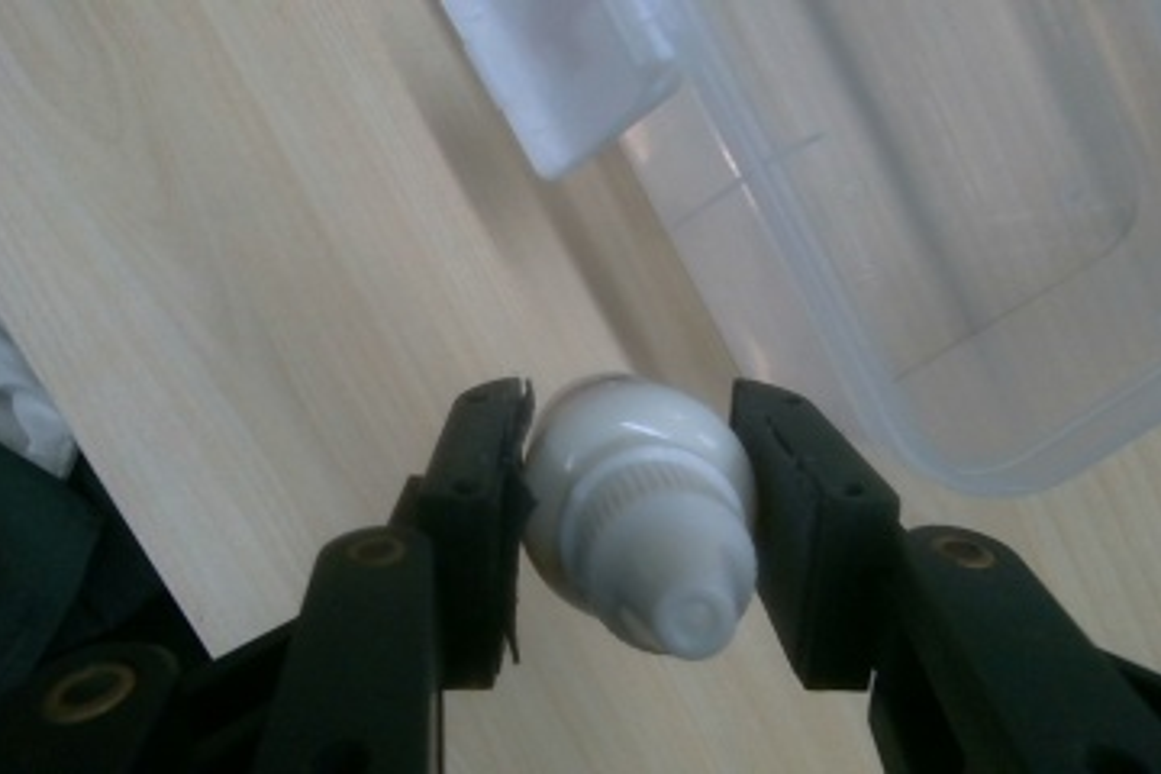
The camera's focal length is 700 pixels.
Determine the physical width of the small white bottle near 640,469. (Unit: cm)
2.6 cm
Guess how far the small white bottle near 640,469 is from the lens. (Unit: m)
0.081 m
